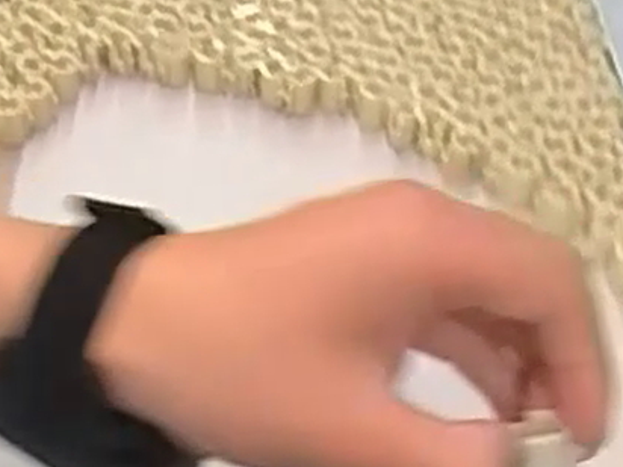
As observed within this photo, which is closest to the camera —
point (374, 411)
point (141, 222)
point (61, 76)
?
point (374, 411)

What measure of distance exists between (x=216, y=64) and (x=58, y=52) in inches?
3.00

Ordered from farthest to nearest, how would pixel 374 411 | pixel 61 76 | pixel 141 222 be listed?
pixel 61 76 > pixel 141 222 > pixel 374 411

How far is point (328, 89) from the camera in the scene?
0.55 meters

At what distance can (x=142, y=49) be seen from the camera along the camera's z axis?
1.864ft

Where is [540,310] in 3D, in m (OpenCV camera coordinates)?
(0.057, 0.019, 0.291)

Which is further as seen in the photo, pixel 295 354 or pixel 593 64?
pixel 593 64

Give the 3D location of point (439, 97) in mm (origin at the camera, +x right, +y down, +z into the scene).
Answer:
(59, -63, 546)

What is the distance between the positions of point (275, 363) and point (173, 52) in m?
0.31

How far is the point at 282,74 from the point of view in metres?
0.55

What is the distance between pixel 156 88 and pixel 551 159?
7.70 inches

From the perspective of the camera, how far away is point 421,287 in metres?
0.28

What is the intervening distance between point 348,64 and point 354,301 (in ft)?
0.97

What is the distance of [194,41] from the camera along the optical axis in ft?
1.86

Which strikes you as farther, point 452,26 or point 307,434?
point 452,26

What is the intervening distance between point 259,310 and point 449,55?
31.1cm

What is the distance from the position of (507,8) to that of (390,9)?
0.06 meters

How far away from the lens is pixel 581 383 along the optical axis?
297mm

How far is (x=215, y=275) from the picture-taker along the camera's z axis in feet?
0.95

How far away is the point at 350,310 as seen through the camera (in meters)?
0.28

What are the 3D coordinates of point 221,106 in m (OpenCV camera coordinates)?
(-0.044, -0.062, 0.570)

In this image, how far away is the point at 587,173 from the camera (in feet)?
1.68

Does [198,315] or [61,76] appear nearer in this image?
[198,315]
